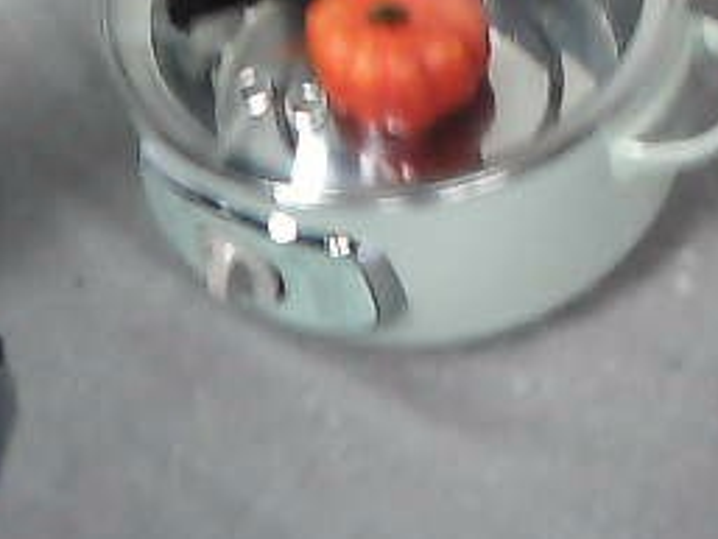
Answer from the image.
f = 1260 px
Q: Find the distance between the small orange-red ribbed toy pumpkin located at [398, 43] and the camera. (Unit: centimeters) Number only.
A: 51.6
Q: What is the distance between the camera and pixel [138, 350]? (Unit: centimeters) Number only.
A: 58.6
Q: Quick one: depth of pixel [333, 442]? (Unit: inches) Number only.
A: 21.7
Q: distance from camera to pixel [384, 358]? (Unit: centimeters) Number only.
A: 56.5
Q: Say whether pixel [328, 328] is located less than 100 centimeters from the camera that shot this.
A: Yes
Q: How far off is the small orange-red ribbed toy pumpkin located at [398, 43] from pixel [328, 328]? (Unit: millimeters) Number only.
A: 120
